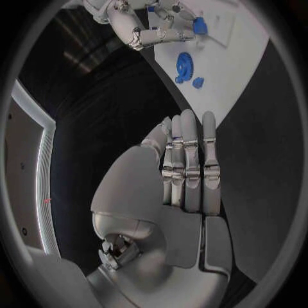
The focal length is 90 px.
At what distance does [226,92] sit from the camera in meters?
0.10

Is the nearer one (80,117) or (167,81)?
(167,81)

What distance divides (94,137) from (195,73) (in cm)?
96.3

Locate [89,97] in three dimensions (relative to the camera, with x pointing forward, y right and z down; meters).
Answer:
(0.922, -0.934, -0.644)

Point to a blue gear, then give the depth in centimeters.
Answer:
[185,64], 15.1 centimeters

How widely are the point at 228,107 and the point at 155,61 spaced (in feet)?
1.28

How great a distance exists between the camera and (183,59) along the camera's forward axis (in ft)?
0.48

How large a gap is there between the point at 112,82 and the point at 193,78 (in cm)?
125.4

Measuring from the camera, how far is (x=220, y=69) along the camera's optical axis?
93 mm

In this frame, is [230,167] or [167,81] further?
[167,81]

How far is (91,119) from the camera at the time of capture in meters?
0.83

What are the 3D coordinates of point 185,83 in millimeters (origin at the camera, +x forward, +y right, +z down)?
(200, 79, -153)

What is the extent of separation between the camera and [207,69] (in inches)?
4.57

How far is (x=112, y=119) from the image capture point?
2.652ft

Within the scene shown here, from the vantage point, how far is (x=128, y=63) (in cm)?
96.2

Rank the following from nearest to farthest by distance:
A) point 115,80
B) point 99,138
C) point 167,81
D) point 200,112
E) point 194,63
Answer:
point 194,63
point 200,112
point 167,81
point 99,138
point 115,80

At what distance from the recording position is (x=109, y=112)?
84.3cm

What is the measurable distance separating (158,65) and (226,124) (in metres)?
0.35
